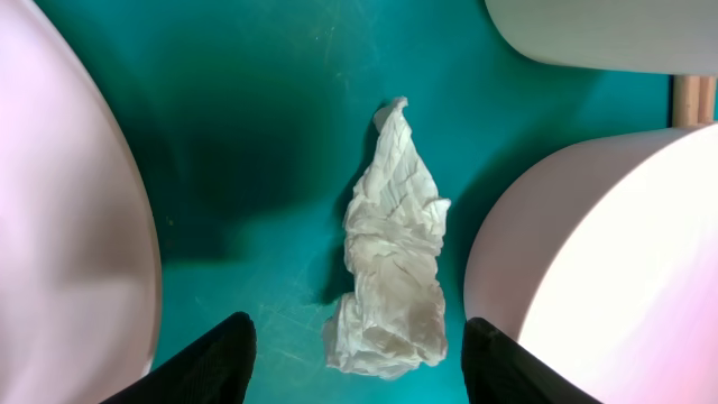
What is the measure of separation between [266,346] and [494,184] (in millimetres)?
98

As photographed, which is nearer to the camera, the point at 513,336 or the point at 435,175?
the point at 513,336

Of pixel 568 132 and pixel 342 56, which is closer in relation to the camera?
pixel 342 56

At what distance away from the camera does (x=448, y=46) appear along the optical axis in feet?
0.369

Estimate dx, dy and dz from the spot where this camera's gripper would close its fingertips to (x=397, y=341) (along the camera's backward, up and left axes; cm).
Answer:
(-1.3, -0.7, -1.2)

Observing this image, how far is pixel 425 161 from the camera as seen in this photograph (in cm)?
12.1

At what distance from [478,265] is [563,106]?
0.209 feet

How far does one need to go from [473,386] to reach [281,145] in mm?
83

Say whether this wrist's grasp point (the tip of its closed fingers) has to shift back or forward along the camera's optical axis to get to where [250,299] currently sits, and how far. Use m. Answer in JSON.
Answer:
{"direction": "forward", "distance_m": 0.025}

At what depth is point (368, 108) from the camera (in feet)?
0.368

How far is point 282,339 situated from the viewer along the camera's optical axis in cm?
12.7

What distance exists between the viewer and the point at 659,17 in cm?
6.5

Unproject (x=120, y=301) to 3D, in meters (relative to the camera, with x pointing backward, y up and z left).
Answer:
(-0.100, -0.027, 0.067)

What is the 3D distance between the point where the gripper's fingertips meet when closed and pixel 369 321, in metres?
0.012

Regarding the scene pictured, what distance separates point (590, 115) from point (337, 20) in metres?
0.096

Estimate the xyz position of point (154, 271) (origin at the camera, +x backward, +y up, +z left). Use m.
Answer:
(-0.095, -0.018, 0.054)

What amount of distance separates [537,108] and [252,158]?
9.7 centimetres

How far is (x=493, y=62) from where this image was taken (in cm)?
11.7

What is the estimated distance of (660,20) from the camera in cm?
6.5

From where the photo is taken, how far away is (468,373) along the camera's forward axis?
0.299 ft

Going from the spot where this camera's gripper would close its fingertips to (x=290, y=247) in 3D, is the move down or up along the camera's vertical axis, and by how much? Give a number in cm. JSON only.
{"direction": "up", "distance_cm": 1.9}

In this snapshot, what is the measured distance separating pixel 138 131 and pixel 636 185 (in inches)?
5.29

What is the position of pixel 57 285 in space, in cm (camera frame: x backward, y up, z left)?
(-10.0, -2.3, 8.4)

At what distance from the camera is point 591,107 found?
0.428 feet

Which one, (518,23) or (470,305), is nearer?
(518,23)
